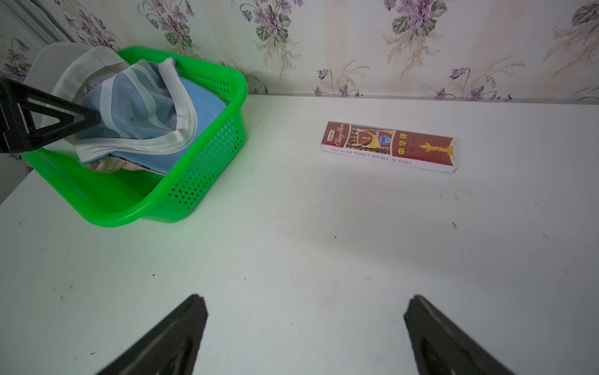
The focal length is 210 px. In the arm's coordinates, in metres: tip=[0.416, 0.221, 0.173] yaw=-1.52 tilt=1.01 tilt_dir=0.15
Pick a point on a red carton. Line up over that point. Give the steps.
Red carton: at (388, 146)
Going straight down, the gripper lands at: (326, 315)
Gap right in the image ≈ 0.106 m
Gap up in the image ≈ 0.206 m
Image right, in the arm's axes = (cos(yaw), sin(yaw)) = (cos(-1.52), sin(-1.52)) = (0.051, -0.999)
Image up, in the arm's axes = (-sin(yaw), cos(yaw)) = (0.999, 0.051)
Move = gap right · image right + gap up · image up = 0.106 · (0.051, -0.999) + 0.206 · (0.999, 0.051) = (0.211, -0.095) m
Goal = tip + move = (0.416, 0.221) + (0.211, -0.095) = (0.627, 0.126) m
Distance to move = √(0.211² + (-0.095)²) = 0.231 m
Already lined up (within 0.02 m)? 0.231 ≥ 0.02, so no
